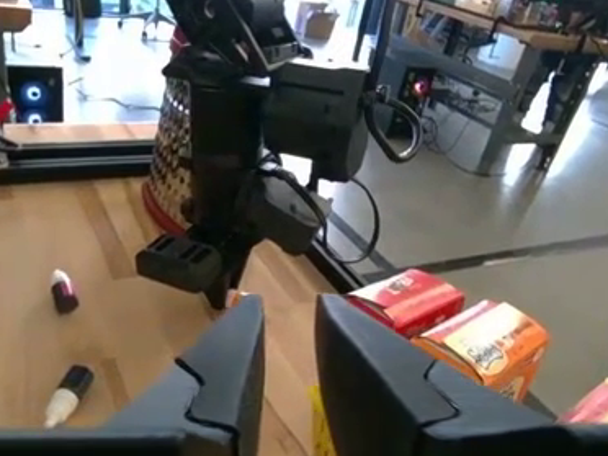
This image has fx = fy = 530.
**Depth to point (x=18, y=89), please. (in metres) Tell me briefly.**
Close to 1.94 meters.

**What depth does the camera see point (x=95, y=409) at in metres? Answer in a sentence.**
That's 0.35 meters.

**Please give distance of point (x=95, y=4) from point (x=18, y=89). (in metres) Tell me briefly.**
Looks like 2.10 meters.

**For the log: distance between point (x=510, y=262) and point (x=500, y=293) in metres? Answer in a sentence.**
That's roughly 0.29 meters.

